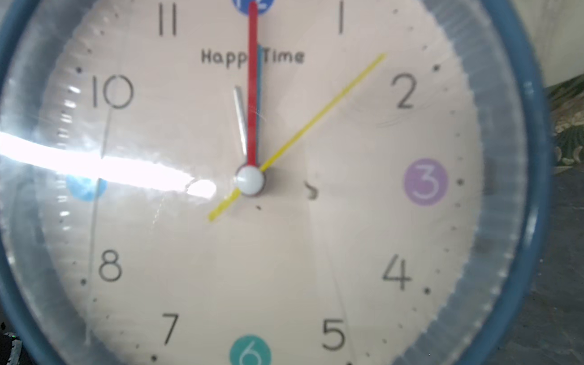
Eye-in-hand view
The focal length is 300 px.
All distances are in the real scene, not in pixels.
The straight-line distance between pixel (122, 49) and pixel (356, 198) is 6.3 centimetres.
The straight-line distance between pixel (78, 102) and pixel (114, 282) is 4.1 centimetres.
The straight-line distance between pixel (192, 213) and pixel (93, 126) is 3.0 centimetres.
From the lens, pixel (78, 102) is about 6.5 centimetres away.
Looking through the camera, pixel (41, 4) is about 5.9 centimetres away.
